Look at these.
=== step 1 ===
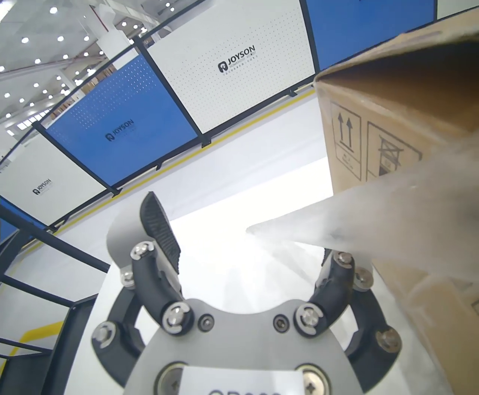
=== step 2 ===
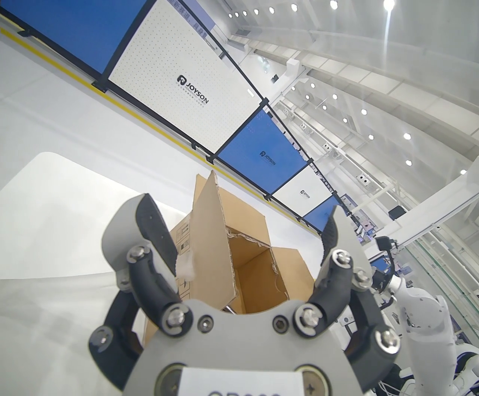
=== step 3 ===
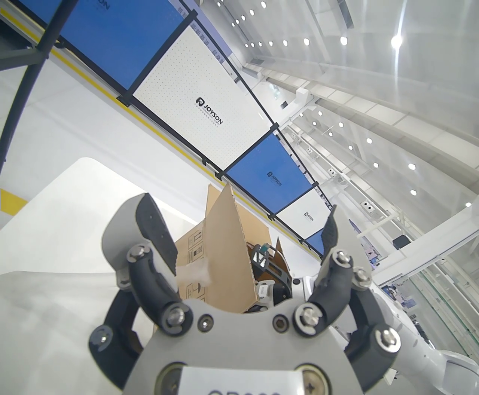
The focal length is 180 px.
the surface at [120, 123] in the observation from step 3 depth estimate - 1.7m
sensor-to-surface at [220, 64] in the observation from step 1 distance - 1.7m
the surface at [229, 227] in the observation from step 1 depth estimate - 0.3m
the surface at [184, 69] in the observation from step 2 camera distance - 1.8m
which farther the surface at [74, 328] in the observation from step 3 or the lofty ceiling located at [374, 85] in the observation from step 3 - the lofty ceiling located at [374, 85] in the observation from step 3
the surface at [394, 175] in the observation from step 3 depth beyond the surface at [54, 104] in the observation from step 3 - 6.4m
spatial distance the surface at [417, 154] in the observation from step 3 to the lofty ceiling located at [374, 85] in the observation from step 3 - 3.3m
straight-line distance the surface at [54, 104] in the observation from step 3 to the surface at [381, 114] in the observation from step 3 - 9.8m
